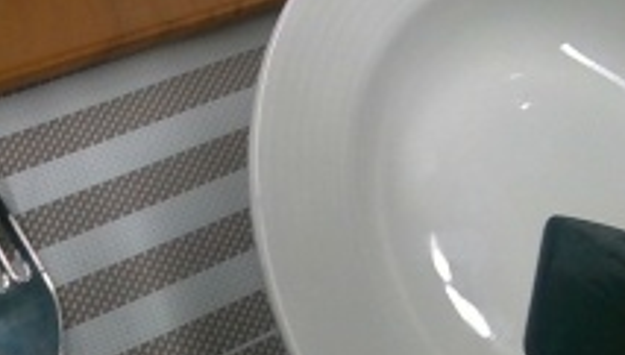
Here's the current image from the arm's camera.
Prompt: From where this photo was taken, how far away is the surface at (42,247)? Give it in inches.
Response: Maybe 6.4 inches.

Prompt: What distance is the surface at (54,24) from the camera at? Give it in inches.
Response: Looks like 7.1 inches.

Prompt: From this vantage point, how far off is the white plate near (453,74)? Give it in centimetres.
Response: That's 21.1 centimetres.

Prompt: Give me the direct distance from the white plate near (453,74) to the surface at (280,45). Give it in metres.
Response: Just about 0.068 metres.

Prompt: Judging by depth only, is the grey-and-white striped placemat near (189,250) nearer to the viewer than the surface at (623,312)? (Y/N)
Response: N.

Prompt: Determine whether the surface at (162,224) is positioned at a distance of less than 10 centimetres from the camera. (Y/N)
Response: N.

